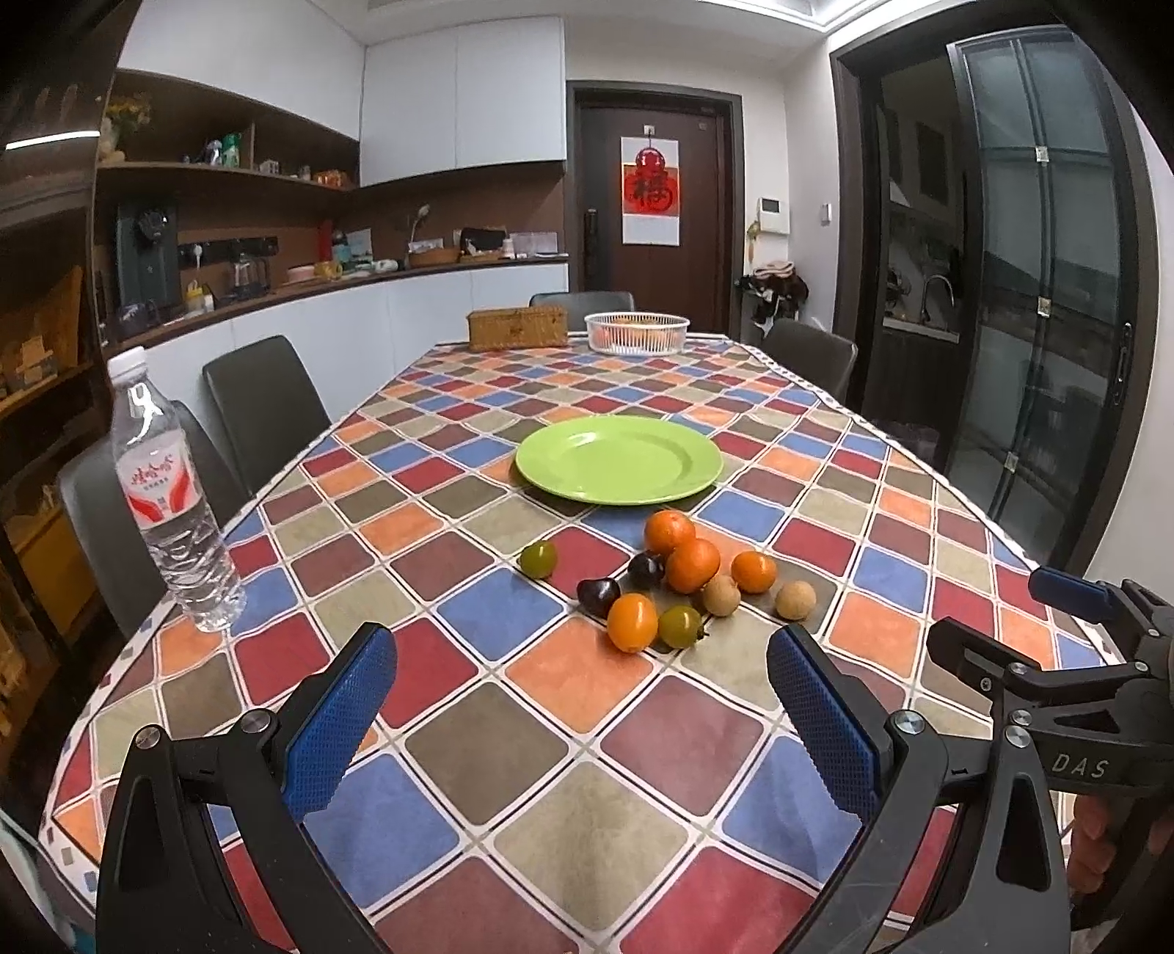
Would the gripper, opening to 3 centimetres, be wide enough for the orange tomato at (695, 561)? Reply YES or NO. Answer: NO.
In the picture, would the orange tomato at (695, 561) be moved right or left to get to the wicker box at (495, 329)? Answer: Left.
with the white basket at (613, 332) as reference, is the orange tomato at (695, 561) up or down in the image Answer: Down.
If a person carried the orange tomato at (695, 561) to the white basket at (613, 332), would they be moving it farther from the camera or closer to the camera? Answer: Farther.
